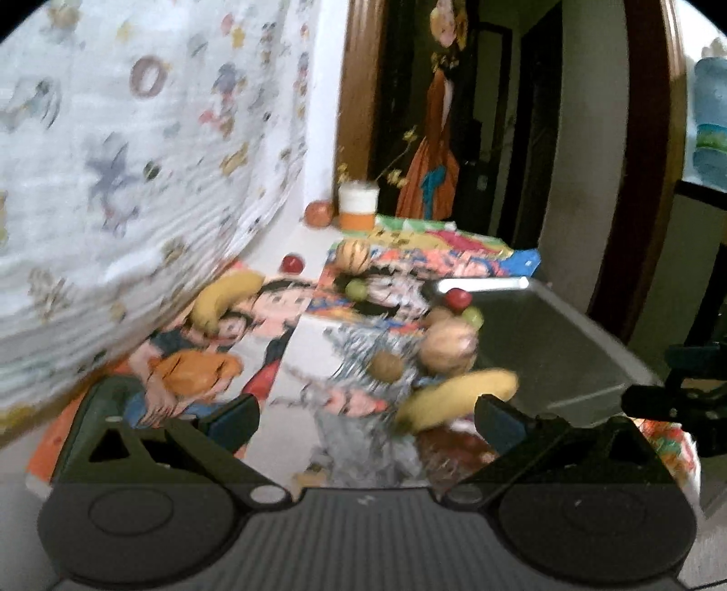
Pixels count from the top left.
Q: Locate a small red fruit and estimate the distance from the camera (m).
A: (292, 264), 0.453 meters
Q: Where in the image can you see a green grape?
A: (356, 289)
